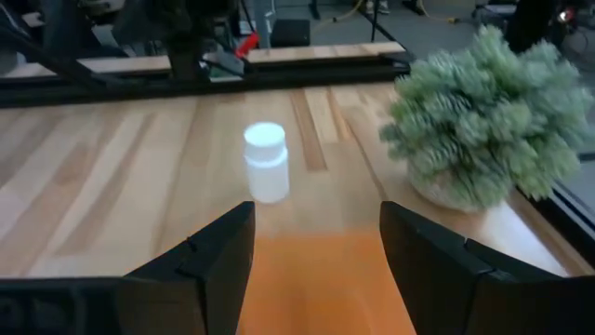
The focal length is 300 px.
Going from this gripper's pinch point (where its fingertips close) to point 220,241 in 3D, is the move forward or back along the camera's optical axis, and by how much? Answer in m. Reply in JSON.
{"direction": "back", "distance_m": 0.036}

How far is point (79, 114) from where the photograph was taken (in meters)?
0.44

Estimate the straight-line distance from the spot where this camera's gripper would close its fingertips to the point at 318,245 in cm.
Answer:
16.2

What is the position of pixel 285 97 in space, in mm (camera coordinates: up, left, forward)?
(108, 14, 471)

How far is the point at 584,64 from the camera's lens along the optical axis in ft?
8.56

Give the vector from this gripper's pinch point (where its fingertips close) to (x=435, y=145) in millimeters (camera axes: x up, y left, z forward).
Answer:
(34, -91, 108)

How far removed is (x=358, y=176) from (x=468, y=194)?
4.79 inches

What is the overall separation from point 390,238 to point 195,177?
0.27 meters

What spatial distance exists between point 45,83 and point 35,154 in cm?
18.2

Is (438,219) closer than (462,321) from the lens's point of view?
No

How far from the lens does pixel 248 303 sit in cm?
22.5

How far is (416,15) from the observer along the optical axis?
3.77m

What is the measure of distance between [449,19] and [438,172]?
4.21m

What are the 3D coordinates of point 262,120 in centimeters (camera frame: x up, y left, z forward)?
(6.4, 4.5, 42.1)

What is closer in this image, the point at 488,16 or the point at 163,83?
the point at 163,83

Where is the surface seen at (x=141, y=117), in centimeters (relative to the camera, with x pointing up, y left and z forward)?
(7.1, 22.0, 43.2)

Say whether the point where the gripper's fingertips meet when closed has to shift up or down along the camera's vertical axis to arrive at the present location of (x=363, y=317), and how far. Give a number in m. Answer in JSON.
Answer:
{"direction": "down", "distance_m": 0.089}

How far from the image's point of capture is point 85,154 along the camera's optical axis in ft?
1.21

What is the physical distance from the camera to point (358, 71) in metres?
0.51

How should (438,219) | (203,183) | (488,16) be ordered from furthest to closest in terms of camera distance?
(488,16) > (203,183) > (438,219)

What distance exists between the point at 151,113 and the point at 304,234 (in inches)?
12.16

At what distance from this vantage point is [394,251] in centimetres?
9.5

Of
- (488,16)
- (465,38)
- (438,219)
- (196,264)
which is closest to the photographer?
(196,264)

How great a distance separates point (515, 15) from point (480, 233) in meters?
3.44

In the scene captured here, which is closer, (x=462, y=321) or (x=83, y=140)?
(x=462, y=321)

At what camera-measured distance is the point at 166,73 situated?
0.50m

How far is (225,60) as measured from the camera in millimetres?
480
